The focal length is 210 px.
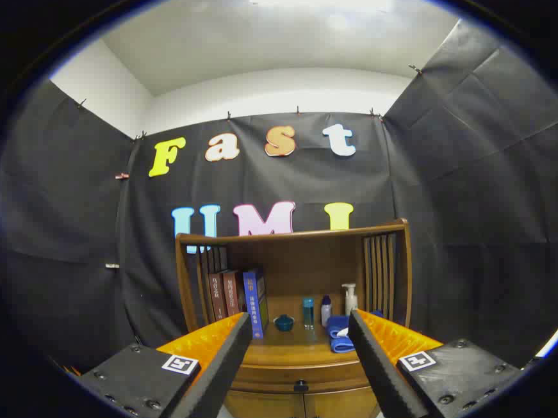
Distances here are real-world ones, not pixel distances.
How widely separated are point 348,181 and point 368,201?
181 mm

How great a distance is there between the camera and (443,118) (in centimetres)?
72.8

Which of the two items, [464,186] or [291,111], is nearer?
[464,186]

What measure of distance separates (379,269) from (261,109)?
1541 millimetres

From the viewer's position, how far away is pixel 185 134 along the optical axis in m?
1.415

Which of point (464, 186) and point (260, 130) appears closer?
point (464, 186)

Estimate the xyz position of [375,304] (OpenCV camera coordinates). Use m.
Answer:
(0.313, 0.359, 0.572)

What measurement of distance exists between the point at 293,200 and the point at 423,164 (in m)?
0.793

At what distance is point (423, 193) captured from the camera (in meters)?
0.962

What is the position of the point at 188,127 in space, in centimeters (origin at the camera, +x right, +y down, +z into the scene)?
(-73.0, -74.8, 144.3)

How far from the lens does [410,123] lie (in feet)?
3.415

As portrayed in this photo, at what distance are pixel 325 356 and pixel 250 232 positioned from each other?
81.4cm

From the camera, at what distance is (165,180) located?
1275mm

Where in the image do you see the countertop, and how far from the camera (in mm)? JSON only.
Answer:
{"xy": [294, 351], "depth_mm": 453}

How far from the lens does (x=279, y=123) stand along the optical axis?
4.545ft

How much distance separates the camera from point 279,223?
1.120 metres

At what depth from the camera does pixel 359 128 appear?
1.323 m

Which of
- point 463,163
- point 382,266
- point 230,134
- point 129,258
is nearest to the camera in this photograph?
point 382,266
